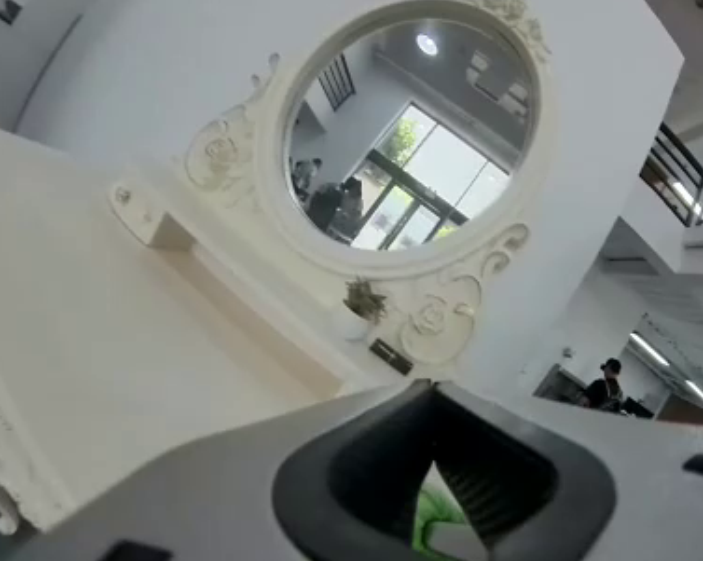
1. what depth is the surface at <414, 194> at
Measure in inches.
19.6
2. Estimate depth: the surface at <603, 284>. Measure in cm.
281.0
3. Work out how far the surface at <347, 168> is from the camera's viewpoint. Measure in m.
0.524
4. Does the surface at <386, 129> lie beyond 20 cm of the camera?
yes
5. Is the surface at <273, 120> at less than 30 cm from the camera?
no
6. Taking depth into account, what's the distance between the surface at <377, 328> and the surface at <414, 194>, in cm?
25.6
